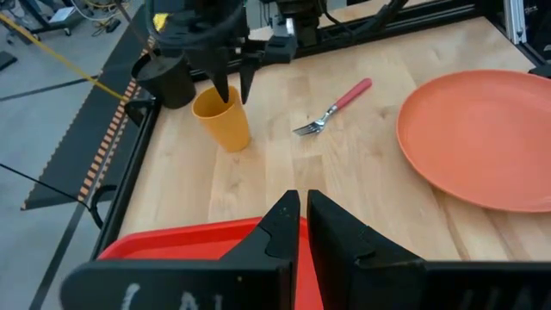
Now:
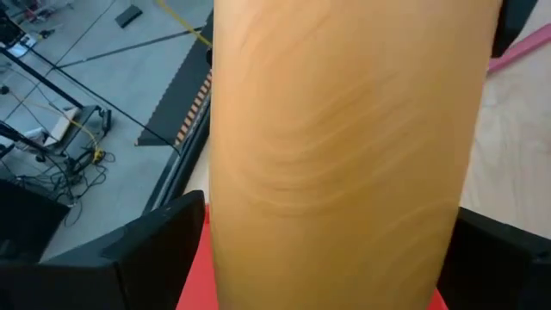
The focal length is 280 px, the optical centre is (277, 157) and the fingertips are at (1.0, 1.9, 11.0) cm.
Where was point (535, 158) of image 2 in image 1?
[365, 159]
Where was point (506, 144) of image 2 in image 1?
[350, 151]
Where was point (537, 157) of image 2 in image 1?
[367, 158]
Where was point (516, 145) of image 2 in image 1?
[356, 150]
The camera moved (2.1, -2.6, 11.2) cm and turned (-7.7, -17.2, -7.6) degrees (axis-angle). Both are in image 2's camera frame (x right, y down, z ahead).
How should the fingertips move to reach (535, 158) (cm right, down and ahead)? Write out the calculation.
Match in image 1: (365, 159)
Lens distortion: small
Corrected for the turn = (365, 159) rotated by (7.7, 17.2, 7.6) degrees = (473, 138)
Disparity in x = 473 - 535 = -62 px
Pixels from centre = 473 - 277 = 196 px
Depth = (focal length * move right - pixels from centre * move ahead) / disparity = (280 * 2.1 - 196 * 11.2) / (-62) = (588 - 2195.2) / (-62) = -1607.2 / (-62) = 25.9 cm
Right of the camera ≈ 24.2 cm
Down from the camera ≈ 0.1 cm
From the fingertips = (right, down, depth) - fingertips = (24.2, 0.1, 25.9) - (1.0, 1.9, 11.0) = (23.2, -1.8, 14.9) cm
Between the fingers? no
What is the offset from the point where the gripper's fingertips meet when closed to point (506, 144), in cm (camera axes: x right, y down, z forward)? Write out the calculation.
Match in image 1: (350, 151)
Lens distortion: small
Corrected for the turn = (350, 151) rotated by (7.7, 17.2, 7.6) degrees = (455, 127)
Disparity in x = 455 - 506 = -51 px
Pixels from centre = 455 - 277 = 178 px
Depth = (focal length * move right - pixels from centre * move ahead) / disparity = (280 * 2.1 - 178 * 11.2) / (-51) = (588 - 1993.6) / (-51) = -1405.6 / (-51) = 27.6 cm
Right of the camera ≈ 22.9 cm
Down from the camera ≈ -1.3 cm
From the fingertips = (right, down, depth) - fingertips = (22.9, -1.3, 27.6) - (1.0, 1.9, 11.0) = (21.9, -3.2, 16.6) cm
Between the fingers? no
